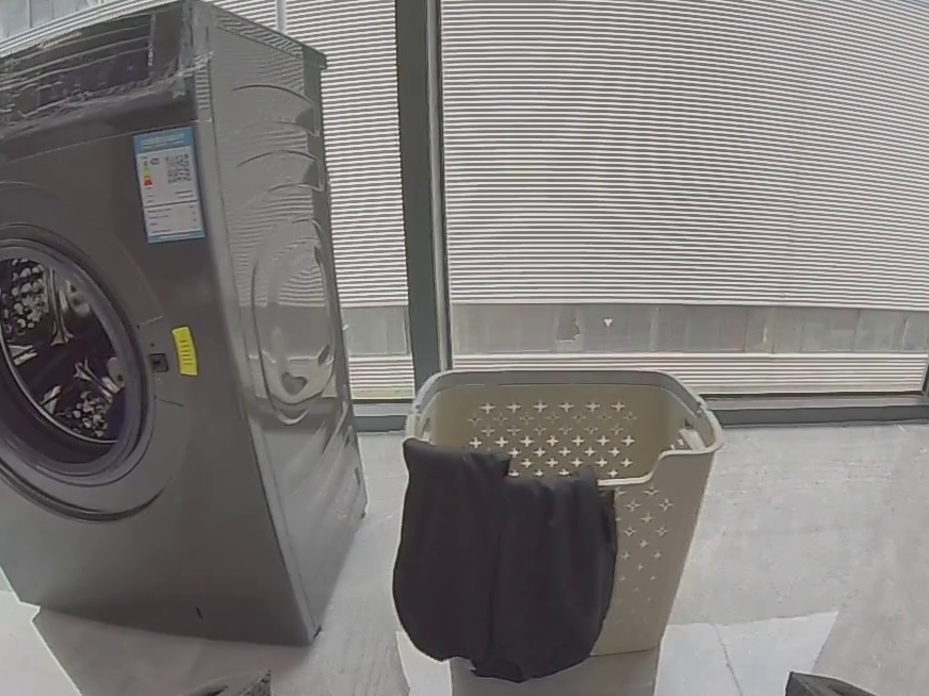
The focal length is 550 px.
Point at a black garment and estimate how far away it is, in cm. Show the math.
Pixel: (502, 575)
Opposite edges: (399, 550), (612, 584)
Size in the image = √((612 − 399)² + (584 − 550)²) = 216 px
Physical size ≈ 24.7 cm
Distance from the camera = focal length × physical size ÷ size in the image = 550 × 24.7 ÷ 216 = 62.9 cm
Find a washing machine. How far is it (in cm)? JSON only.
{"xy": [61, 370], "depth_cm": 69.2}
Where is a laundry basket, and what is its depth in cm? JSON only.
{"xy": [651, 438], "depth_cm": 84.0}
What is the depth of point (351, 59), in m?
1.038
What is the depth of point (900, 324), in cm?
138.7
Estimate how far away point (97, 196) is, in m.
0.467
